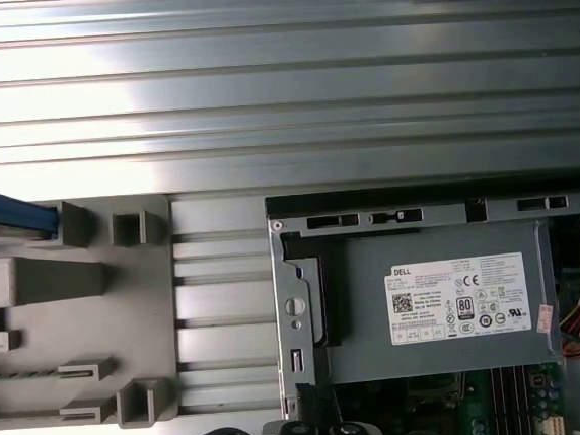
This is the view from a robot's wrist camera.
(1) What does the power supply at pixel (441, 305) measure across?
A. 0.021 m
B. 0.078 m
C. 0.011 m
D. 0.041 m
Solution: B
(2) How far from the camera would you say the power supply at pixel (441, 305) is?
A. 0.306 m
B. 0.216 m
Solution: B
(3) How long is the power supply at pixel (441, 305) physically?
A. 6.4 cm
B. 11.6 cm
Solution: B
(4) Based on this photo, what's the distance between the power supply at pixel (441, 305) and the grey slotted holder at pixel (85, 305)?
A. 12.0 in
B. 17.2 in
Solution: A
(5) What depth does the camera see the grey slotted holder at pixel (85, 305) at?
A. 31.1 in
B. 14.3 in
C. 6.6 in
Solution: B
